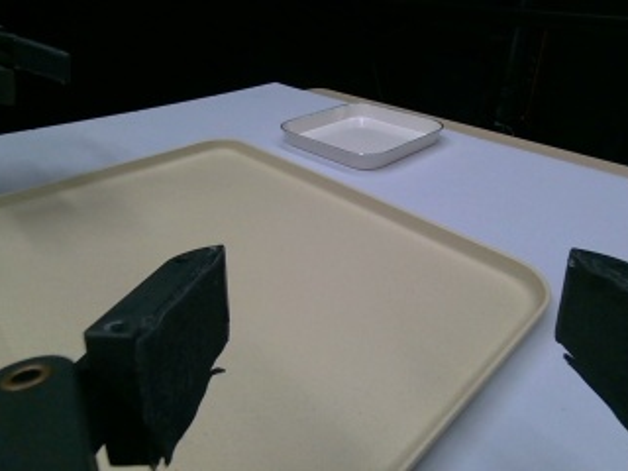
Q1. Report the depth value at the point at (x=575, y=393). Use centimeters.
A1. ~20 centimeters.

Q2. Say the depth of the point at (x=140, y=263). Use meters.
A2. ~0.31 meters.

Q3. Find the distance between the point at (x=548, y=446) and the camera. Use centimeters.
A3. ~18 centimeters.

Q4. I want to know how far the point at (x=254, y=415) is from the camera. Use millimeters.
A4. ~205 millimeters.

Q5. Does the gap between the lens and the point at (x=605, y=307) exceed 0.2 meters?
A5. No.

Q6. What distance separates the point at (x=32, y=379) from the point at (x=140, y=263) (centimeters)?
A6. ~26 centimeters.

